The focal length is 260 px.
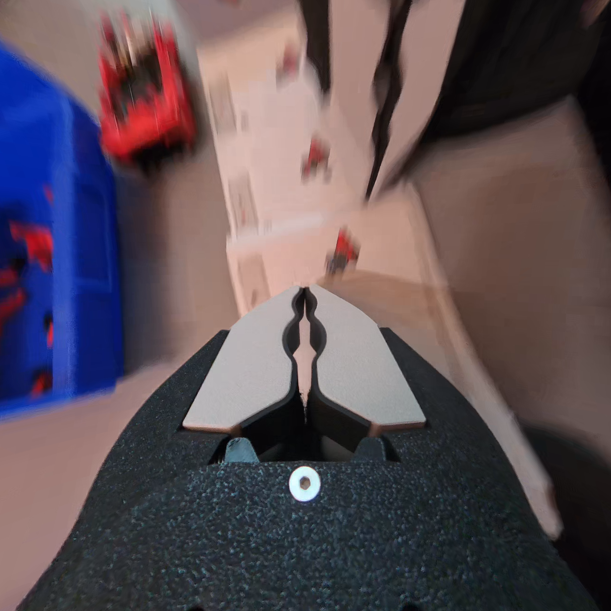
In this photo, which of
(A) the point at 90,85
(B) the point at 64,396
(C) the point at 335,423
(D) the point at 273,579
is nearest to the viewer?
(D) the point at 273,579

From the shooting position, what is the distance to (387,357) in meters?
0.08

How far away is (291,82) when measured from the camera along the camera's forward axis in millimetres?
206

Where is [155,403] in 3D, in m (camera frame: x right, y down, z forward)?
(-0.041, 0.027, 0.070)

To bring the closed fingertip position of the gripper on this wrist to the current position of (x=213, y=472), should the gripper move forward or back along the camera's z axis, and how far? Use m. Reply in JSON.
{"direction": "back", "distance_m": 0.093}

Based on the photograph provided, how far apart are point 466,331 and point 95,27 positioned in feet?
1.47

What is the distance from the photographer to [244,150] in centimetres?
20.4

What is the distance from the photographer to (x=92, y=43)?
10.27 inches

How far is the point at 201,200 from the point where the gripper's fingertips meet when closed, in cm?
12.7

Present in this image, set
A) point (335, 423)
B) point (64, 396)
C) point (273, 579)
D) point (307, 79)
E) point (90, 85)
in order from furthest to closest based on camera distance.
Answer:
point (90, 85), point (307, 79), point (64, 396), point (335, 423), point (273, 579)

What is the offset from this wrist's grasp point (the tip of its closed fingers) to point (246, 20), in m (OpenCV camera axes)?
(-0.052, -0.243, 0.082)

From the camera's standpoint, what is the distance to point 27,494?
0.19 m

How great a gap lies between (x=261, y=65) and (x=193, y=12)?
10.4cm

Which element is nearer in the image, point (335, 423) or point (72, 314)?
point (335, 423)

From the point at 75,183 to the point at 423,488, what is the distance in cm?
23.6

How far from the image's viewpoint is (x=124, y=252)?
209mm

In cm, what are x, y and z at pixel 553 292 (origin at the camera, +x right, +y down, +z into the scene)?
(14.3, -0.7, 14.8)

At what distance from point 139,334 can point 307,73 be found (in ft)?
0.80

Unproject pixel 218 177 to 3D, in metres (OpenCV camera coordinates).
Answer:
(-0.070, -0.102, 0.205)

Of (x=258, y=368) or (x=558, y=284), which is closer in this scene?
(x=258, y=368)

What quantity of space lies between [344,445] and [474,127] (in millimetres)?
199

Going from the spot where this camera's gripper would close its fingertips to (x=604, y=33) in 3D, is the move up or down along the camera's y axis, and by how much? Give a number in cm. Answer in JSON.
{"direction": "up", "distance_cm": 14.9}

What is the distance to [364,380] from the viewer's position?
7.6cm

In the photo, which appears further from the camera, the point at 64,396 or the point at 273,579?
the point at 64,396

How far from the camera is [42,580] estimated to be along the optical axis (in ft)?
0.14

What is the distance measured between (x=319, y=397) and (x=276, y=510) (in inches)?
1.13

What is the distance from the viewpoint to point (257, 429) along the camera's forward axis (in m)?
0.07
